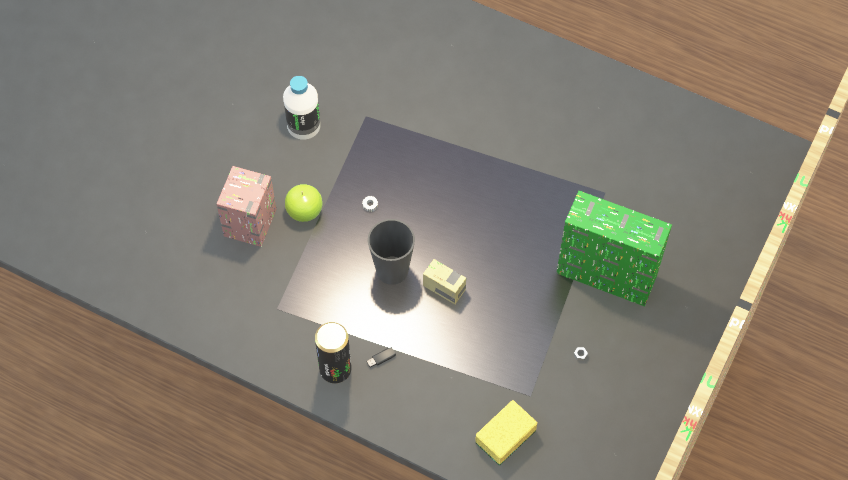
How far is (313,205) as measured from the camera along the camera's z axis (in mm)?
2692

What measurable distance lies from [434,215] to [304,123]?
28.1 cm

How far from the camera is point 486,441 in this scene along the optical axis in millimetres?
2509

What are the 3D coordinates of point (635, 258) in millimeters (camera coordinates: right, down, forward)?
(340, 30, 2532)

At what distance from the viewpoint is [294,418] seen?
3.48 meters

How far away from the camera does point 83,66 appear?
288.5cm

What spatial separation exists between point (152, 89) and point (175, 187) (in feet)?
0.70

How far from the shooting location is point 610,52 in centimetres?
393.7

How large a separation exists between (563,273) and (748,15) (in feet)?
5.14

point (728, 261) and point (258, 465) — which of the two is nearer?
point (728, 261)

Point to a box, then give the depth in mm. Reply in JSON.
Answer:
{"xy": [246, 206], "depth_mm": 2617}

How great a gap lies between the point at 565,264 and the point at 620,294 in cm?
10.7

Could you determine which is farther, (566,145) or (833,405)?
(833,405)

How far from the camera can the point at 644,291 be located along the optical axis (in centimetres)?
261.4

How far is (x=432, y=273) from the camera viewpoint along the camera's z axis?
2.64 m

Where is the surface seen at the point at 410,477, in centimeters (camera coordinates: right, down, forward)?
(-2.9, 51.5, 341.8)

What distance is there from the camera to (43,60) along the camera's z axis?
2.89 m

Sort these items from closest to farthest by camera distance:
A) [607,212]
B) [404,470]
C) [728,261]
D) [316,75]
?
[607,212] < [728,261] < [316,75] < [404,470]

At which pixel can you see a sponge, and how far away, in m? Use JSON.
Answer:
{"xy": [506, 432], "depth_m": 2.517}
